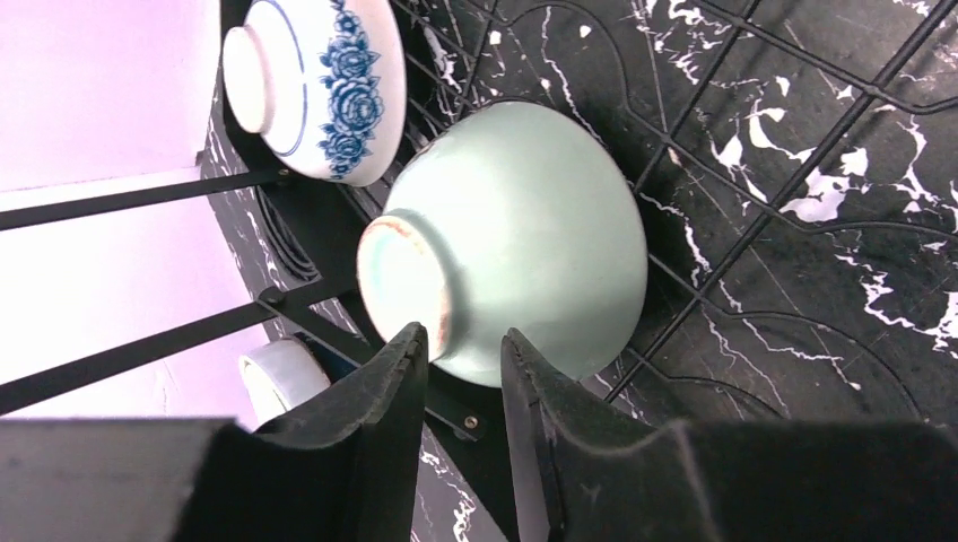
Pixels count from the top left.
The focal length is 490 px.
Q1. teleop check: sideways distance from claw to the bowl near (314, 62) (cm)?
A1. left by 6.8

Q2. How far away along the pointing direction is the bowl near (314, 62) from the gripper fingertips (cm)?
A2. 13.4

